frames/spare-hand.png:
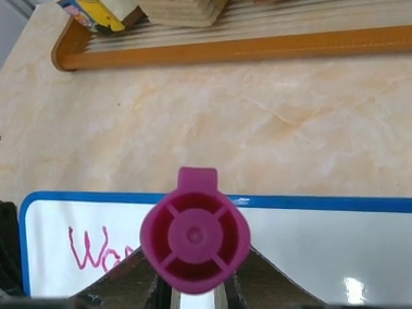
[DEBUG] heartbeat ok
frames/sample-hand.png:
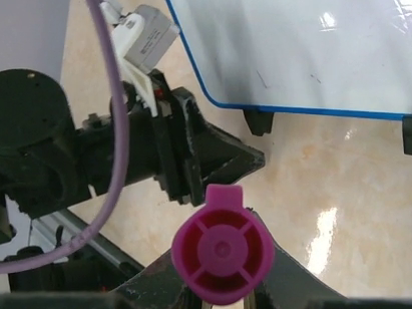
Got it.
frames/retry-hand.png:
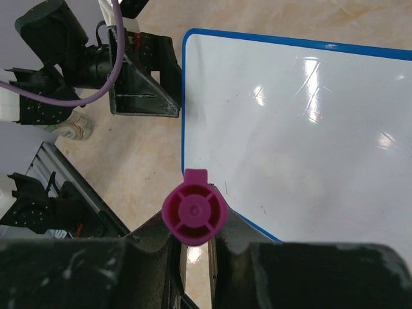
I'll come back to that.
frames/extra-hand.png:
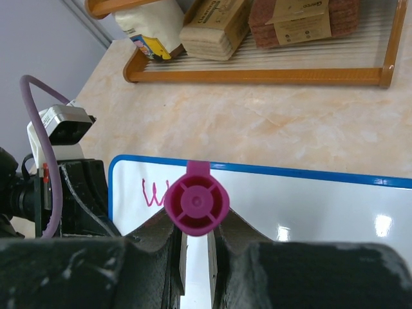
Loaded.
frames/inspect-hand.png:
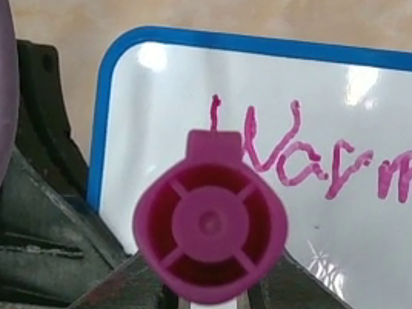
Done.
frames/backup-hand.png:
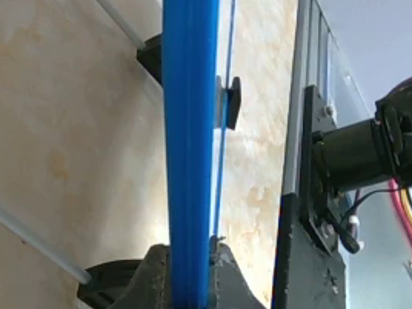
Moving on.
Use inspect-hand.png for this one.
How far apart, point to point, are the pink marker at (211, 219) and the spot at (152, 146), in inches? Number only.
5.8
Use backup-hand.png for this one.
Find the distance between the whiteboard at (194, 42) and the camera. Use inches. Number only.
2.9
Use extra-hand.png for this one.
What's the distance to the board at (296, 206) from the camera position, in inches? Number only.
6.8
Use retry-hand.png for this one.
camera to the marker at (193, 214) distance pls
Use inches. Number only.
2.9
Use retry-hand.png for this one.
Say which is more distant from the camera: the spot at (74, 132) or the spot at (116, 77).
spot at (74, 132)
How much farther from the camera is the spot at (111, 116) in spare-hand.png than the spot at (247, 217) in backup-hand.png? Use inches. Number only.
3.9
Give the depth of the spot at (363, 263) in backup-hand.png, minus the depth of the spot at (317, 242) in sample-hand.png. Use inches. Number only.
12.6
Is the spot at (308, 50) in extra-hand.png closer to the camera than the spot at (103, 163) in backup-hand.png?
No.
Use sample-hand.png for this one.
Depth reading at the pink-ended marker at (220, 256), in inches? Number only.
2.9
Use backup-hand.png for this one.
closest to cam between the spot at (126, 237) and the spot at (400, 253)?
spot at (126, 237)
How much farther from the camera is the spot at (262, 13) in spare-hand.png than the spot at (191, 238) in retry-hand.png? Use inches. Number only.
15.3
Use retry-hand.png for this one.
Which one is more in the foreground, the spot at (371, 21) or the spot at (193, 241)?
spot at (193, 241)
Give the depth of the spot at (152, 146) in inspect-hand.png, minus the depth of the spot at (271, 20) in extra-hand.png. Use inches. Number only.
-5.8
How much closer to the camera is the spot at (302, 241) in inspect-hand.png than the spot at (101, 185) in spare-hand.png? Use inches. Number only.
10.8
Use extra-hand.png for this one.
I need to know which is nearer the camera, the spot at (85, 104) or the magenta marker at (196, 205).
magenta marker at (196, 205)
